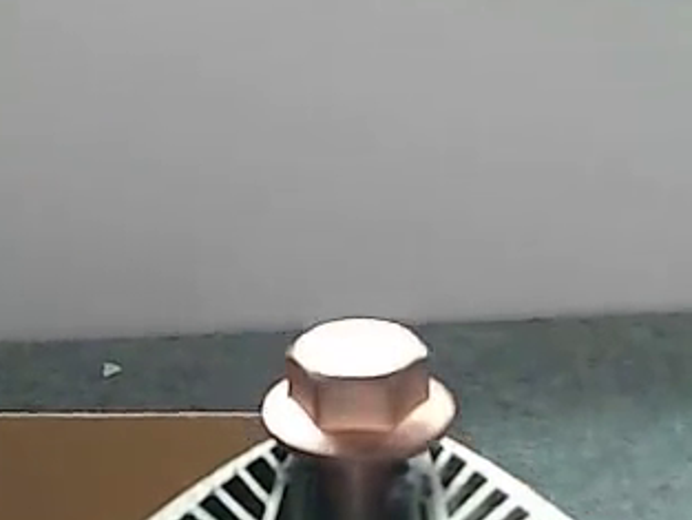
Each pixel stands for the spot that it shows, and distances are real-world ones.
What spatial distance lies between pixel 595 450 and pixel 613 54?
217 mm

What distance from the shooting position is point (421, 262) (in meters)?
0.569

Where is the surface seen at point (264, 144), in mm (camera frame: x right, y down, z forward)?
(-41, -58, 511)

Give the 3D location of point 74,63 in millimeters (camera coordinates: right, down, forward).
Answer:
(-124, -90, 467)

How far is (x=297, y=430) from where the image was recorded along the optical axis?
0.400 ft

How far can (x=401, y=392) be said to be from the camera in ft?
0.394

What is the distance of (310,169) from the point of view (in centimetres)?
52.4

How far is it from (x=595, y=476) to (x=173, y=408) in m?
0.202

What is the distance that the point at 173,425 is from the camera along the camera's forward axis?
1.231ft

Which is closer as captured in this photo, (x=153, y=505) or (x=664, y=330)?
(x=153, y=505)

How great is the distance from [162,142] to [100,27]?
0.061 meters

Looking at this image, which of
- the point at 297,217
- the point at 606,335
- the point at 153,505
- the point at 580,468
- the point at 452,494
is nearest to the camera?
the point at 452,494

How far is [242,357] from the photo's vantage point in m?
0.520

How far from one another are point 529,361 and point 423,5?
20.2 centimetres

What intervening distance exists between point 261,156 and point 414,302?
13.1cm

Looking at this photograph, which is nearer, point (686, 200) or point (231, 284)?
point (231, 284)

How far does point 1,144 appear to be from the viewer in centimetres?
47.3

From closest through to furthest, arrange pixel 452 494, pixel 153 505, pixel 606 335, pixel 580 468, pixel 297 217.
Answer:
pixel 452 494 < pixel 153 505 < pixel 580 468 < pixel 297 217 < pixel 606 335

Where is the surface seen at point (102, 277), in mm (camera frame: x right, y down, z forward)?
(-124, 9, 516)

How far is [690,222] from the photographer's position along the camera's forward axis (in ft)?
2.014

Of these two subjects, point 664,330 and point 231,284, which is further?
point 664,330

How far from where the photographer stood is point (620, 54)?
0.547 meters

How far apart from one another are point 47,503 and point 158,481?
4.0cm
